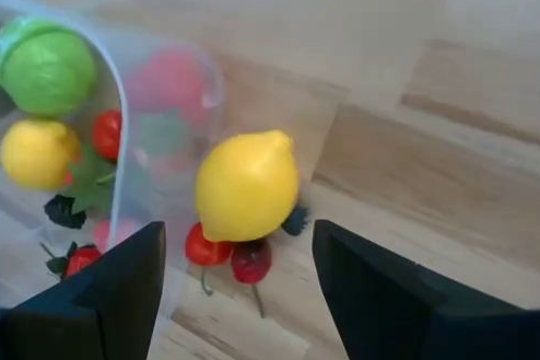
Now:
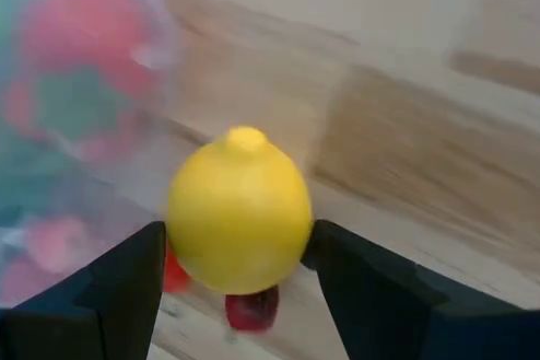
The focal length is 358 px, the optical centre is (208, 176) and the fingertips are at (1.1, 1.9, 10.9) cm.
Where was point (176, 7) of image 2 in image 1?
[223, 66]
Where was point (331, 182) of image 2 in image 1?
[325, 182]
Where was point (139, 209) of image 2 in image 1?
[185, 213]
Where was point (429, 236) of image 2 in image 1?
[396, 220]
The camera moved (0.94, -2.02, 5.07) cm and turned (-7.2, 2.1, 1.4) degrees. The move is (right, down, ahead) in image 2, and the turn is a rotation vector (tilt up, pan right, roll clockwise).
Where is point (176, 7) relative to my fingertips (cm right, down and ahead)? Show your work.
In image 1: (223, 66)
Lens distortion: small
With the camera's turn undone = (223, 66) rotated by (7.2, -2.1, -1.4) degrees = (207, 14)
Parallax in x = 207 − 176 = 31 px
Pixels from centre = 207 − 208 = -1 px
Depth = (focal length × move right − pixels from centre × move ahead) ÷ parallax = (358 × 0.94 − (-1) × 5.07) ÷ 31 = (336.52 − (-5.07)) ÷ 31 = 341.59 ÷ 31 = 11.0 cm
Right of the camera = (x − centre x) × depth ÷ focal length = (176 − 208) × 11.0 ÷ 358 = -1.0 cm
Down from the camera = (y − centre y) × depth ÷ focal length = (7 − 176) × 11.0 ÷ 358 = -5.2 cm
Offset = (right, down, depth) − fingertips = (-1.0, -5.2, 11.0) − (1.1, 1.9, 10.9) = (-2.1, -7.1, 0.1) cm
If I closed now, would that point be between the fingertips? no
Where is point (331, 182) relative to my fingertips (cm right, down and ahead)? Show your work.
In image 1: (325, 182)
Lens distortion: small
With the camera's turn undone = (325, 182) rotated by (7.2, -2.1, -1.4) degrees = (311, 134)
Parallax in y = 134 − 182 = -48 px
Pixels from centre = 134 − 176 = -42 px
Depth = (focal length × move down − pixels from centre × move ahead) ÷ parallax = (358 × (-2.02) − (-42) × 5.07) ÷ (-48) = (-723.16 − (-212.94)) ÷ (-48) = -510.22 ÷ (-48) = 10.6 cm
Right of the camera = (x − centre x) × depth ÷ focal length = (331 − 208) × 10.6 ÷ 358 = 3.6 cm
Down from the camera = (y − centre y) × depth ÷ focal length = (182 − 176) × 10.6 ÷ 358 = 0.2 cm
Offset = (right, down, depth) − fingertips = (3.6, 0.2, 10.6) − (1.1, 1.9, 10.9) = (2.5, -1.7, -0.3) cm
If I closed now, would that point be between the fingertips? maybe
